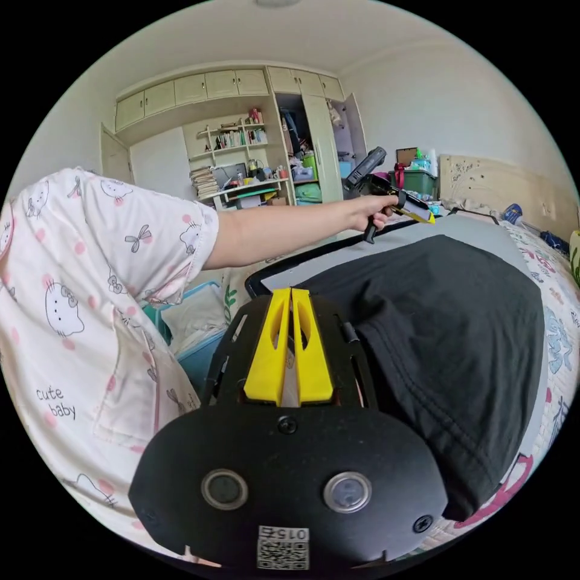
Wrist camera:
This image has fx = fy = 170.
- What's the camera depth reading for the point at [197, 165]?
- 1.9 m.
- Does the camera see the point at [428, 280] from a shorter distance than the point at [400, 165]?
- Yes.
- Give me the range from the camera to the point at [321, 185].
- 2.2 m.
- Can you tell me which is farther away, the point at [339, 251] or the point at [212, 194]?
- The point at [212, 194].
